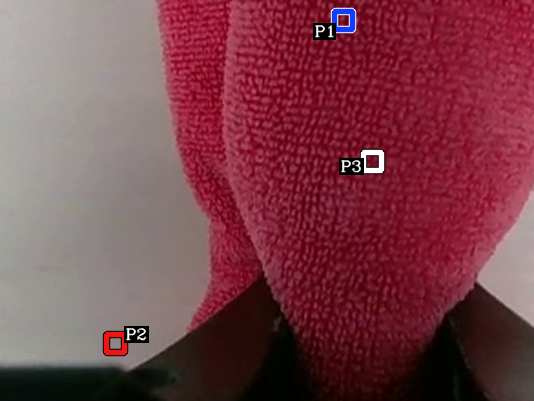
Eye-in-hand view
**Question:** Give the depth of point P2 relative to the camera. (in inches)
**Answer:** 7

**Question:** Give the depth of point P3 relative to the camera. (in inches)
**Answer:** 4

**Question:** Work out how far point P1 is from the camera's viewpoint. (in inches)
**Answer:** 3

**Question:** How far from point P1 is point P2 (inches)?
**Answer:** 5

